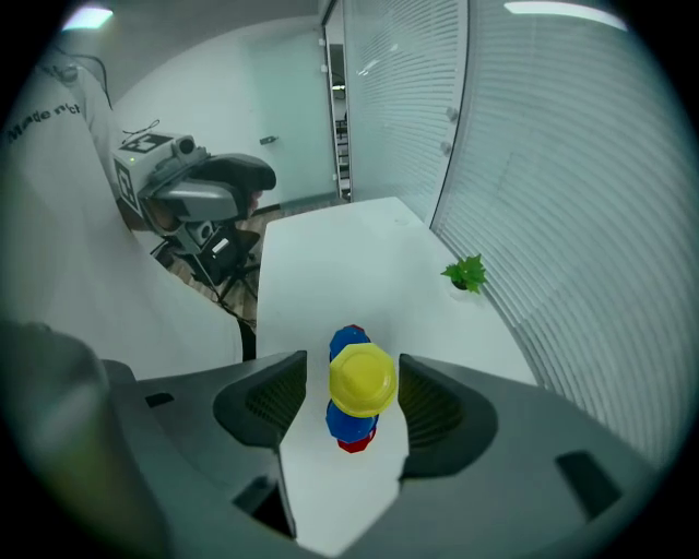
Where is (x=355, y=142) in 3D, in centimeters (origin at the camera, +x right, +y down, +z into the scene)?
(3.1, -101.4, 103.6)

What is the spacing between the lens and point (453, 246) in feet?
1.586

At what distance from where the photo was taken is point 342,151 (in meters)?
2.004

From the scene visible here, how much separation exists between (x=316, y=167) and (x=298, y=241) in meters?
2.089

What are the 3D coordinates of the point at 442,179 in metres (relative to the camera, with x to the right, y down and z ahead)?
(0.276, -0.297, 0.419)

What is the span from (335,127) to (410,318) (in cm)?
248.5

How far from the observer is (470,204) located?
0.374 meters

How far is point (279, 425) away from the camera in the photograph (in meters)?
0.062

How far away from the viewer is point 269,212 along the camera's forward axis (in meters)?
2.417

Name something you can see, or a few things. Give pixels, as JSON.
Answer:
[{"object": "yellow cup", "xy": [363, 378]}]

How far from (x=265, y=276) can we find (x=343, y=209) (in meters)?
0.419

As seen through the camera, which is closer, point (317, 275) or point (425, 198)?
point (317, 275)

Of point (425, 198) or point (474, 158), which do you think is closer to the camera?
point (474, 158)

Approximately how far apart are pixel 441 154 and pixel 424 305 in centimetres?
43.6

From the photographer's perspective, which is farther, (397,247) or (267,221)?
(267,221)

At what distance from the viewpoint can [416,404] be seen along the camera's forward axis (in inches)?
2.65

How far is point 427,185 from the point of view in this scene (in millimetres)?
503

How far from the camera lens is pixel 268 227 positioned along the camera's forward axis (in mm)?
632
